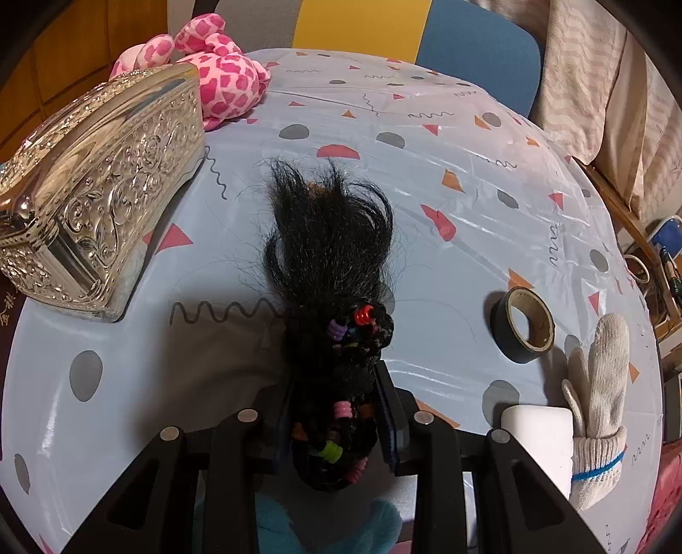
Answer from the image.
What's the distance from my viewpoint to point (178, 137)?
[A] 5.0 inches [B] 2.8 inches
[A]
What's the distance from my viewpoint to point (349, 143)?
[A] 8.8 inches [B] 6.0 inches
[A]
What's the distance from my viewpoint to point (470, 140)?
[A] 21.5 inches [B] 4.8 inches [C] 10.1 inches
[C]
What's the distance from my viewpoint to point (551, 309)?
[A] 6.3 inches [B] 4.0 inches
[A]
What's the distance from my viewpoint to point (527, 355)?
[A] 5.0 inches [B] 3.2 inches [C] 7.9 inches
[A]
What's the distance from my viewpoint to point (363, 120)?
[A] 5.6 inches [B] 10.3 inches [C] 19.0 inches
[B]
